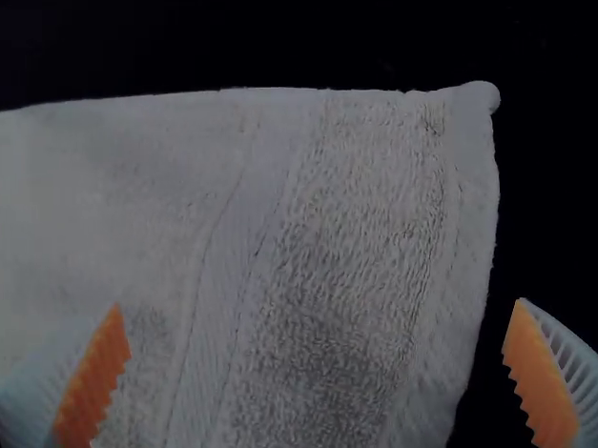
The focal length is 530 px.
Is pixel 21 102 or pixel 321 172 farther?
pixel 21 102

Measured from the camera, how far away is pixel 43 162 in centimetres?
23.0

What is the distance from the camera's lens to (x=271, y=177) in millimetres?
166

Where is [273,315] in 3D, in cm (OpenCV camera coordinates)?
(-0.7, 2.6, 14.9)

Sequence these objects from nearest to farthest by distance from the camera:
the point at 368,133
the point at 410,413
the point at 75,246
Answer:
the point at 410,413
the point at 368,133
the point at 75,246

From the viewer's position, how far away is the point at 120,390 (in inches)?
6.60

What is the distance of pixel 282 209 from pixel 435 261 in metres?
0.050

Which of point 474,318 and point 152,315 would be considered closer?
point 474,318

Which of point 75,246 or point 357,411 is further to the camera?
point 75,246

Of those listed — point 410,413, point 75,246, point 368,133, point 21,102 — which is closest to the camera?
point 410,413

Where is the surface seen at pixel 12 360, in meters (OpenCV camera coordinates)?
(-0.135, 0.063, 0.204)

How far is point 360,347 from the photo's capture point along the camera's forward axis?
0.441ft

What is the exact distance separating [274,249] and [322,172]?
27 millimetres

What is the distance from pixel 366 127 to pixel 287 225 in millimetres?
38

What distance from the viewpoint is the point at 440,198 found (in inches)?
5.41

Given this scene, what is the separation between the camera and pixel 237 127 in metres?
0.179

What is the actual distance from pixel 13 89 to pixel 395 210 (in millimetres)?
277

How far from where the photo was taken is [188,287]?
0.167 meters

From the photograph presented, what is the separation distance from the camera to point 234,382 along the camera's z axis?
148mm

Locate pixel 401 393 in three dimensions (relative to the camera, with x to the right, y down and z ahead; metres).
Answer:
(0.026, 0.043, 0.125)

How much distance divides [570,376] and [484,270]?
41 mm

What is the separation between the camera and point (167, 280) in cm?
17.2

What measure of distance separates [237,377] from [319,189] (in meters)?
0.061
